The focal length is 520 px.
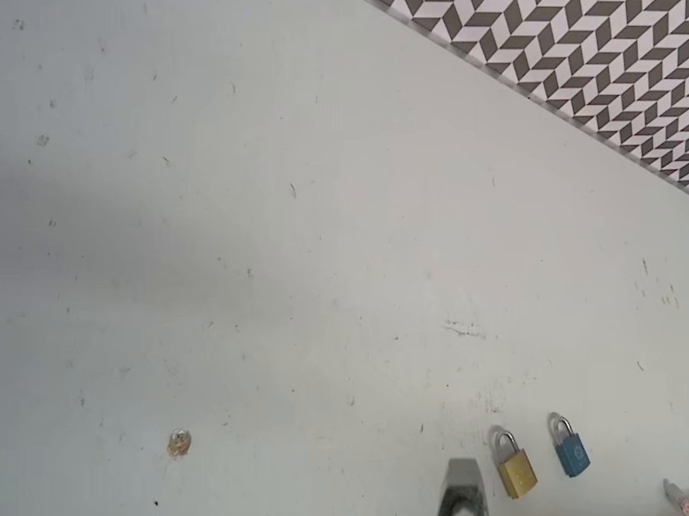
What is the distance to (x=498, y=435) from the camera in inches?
14.13

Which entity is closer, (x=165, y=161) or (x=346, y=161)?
(x=165, y=161)

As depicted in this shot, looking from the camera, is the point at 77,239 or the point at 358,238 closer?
the point at 77,239

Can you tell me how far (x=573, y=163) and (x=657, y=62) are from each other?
0.153 metres

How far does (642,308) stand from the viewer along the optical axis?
51.4 cm

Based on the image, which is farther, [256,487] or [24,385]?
[256,487]

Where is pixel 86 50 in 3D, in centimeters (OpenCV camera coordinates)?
(-14.2, -11.0, 33.6)

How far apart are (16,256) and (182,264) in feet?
0.230

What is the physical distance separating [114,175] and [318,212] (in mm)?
119

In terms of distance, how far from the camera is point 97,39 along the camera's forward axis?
34.3 centimetres

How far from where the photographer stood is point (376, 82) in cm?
44.8

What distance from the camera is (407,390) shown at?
1.119ft

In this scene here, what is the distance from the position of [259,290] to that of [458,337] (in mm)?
151

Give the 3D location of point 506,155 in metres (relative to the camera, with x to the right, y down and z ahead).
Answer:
(0.166, -0.095, 0.500)

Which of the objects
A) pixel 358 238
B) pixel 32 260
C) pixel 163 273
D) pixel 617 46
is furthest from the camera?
pixel 617 46

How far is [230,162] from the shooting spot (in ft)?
1.149

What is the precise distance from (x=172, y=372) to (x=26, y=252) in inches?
3.29

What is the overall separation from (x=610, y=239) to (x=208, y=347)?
44.3 centimetres

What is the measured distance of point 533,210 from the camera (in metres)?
0.487

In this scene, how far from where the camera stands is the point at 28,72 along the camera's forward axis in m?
0.316

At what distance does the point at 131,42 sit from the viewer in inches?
13.88

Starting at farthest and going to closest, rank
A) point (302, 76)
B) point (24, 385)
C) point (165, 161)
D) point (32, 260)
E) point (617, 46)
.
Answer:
point (617, 46), point (302, 76), point (165, 161), point (32, 260), point (24, 385)

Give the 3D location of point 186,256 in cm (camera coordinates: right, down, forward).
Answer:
(-8.3, 0.1, 31.3)
